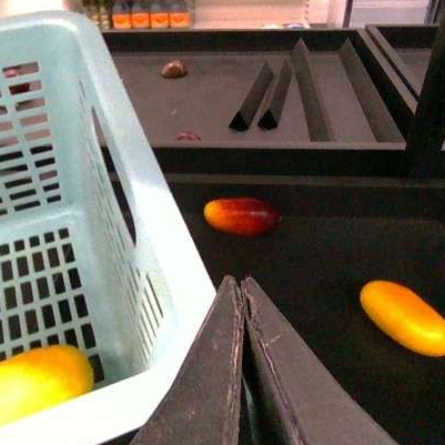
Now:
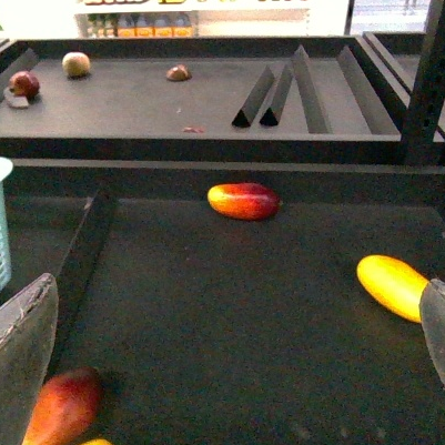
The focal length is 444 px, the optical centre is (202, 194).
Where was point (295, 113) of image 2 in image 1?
[295, 115]
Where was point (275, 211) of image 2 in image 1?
[274, 227]
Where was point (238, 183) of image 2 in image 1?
[235, 198]
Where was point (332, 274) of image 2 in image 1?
[334, 298]
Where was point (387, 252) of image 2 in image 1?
[392, 275]
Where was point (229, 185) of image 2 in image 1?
[226, 201]
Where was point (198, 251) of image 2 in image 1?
hidden
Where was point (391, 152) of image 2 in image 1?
[396, 162]
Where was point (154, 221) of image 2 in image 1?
hidden
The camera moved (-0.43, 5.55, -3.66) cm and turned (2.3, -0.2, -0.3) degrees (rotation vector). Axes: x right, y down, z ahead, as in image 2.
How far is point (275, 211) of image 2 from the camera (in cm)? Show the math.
Same point in image 1: (274, 227)
Lens distortion: small
Without the rotation = (274, 227) rotated by (-2.3, 0.2, 0.3) degrees = (276, 245)
Parallax in y = 245 - 211 = 34 px
Pixels from centre = 245 - 194 = 51 px
Depth = (focal length * move down - pixels from centre * move ahead) / parallax = (444 * 5.55 - 51 * (-3.66)) / 34 = (2464.2 - (-186.66)) / 34 = 2650.86 / 34 = 78.0 cm
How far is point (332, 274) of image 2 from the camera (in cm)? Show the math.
Same point in image 1: (334, 298)
Lens distortion: small
Without the rotation = (334, 298) rotated by (-2.3, 0.2, 0.3) degrees = (336, 318)
Parallax in y = 318 - 274 = 44 px
Pixels from centre = 318 - 194 = 124 px
Depth = (focal length * move down - pixels from centre * move ahead) / parallax = (444 * 5.55 - 124 * (-3.66)) / 44 = (2464.2 - (-453.84)) / 44 = 2918.04 / 44 = 66.3 cm
